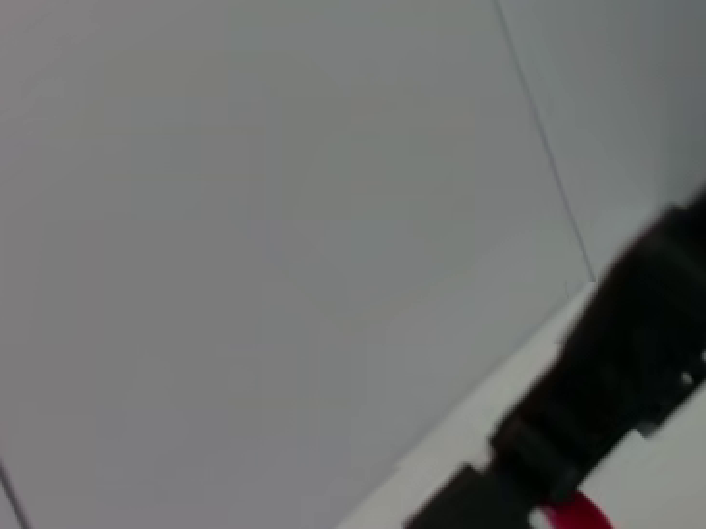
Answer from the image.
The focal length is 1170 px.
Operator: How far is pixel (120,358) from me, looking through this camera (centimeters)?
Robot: 44.3 cm
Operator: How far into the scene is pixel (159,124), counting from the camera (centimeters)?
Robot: 46.4 cm
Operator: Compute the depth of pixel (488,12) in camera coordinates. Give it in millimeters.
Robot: 621 mm
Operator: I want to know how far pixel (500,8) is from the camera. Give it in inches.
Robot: 24.6 in
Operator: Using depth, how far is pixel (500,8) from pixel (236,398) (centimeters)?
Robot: 27.1 cm
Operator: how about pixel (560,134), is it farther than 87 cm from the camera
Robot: no
